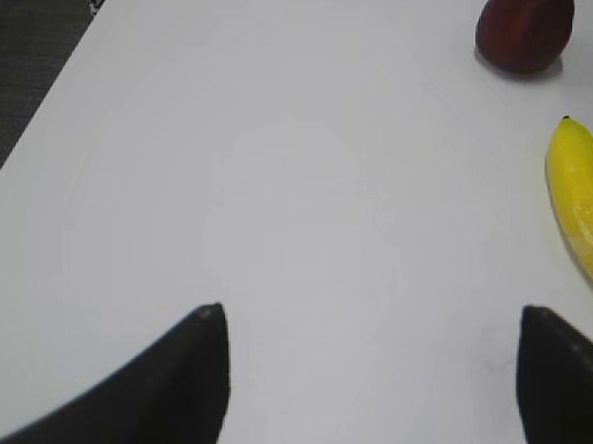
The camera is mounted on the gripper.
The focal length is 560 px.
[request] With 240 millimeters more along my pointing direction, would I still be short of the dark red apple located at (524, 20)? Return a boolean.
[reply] True
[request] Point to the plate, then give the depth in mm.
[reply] There isn't a plate in this view.
